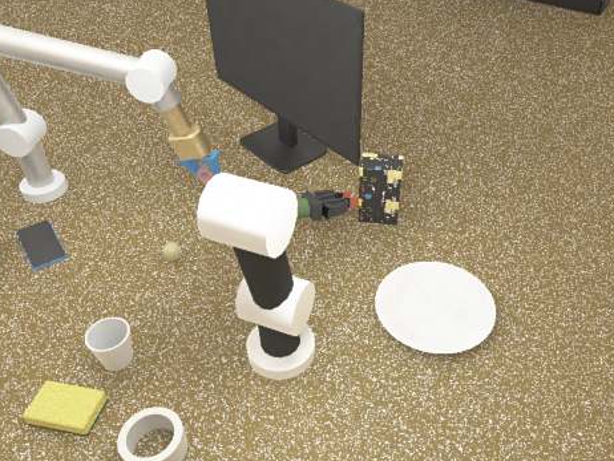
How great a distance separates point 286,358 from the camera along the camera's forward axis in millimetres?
1061

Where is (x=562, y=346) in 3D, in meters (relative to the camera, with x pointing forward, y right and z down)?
(1.093, 0.504, 0.228)

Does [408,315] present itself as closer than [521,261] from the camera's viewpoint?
Yes

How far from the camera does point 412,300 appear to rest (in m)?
1.190

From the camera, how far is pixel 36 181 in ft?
4.782

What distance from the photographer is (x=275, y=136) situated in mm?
1663

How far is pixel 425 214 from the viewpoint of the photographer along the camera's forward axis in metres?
1.400

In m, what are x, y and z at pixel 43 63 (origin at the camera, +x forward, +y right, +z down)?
(1.233, -0.546, -0.348)

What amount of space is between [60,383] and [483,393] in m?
0.758

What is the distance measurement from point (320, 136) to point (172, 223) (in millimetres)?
426

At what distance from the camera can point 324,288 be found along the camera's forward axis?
1.230m

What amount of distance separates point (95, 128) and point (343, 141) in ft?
2.619

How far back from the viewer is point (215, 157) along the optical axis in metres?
1.341

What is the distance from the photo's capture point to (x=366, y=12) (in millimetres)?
2361

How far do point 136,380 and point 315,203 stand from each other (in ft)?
1.621
